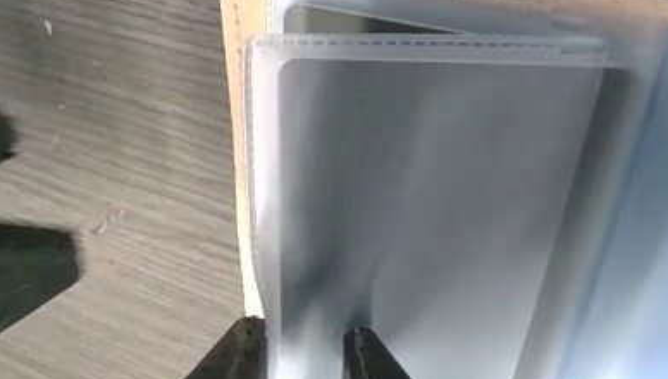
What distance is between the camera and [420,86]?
0.12 meters

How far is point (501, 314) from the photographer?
0.15 metres

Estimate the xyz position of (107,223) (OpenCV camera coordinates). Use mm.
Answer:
(-61, 9, 200)

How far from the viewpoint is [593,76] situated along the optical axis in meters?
0.12

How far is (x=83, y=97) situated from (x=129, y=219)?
0.04 m

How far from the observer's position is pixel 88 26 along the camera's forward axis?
0.542 feet

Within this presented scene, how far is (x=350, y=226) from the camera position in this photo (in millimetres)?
135

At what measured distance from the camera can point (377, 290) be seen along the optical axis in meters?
0.14

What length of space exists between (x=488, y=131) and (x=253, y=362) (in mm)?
55

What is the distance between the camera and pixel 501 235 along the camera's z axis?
0.14 meters

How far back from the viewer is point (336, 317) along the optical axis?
0.476ft

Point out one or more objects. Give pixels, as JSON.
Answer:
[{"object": "clear pocket leaf", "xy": [427, 217]}]

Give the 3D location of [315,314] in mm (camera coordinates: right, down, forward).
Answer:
(-4, 25, 144)

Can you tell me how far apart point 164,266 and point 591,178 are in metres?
0.12

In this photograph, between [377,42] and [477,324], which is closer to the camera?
[377,42]

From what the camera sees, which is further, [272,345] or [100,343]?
[100,343]

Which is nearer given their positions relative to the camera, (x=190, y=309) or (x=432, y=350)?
(x=432, y=350)

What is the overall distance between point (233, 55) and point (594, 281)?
81mm
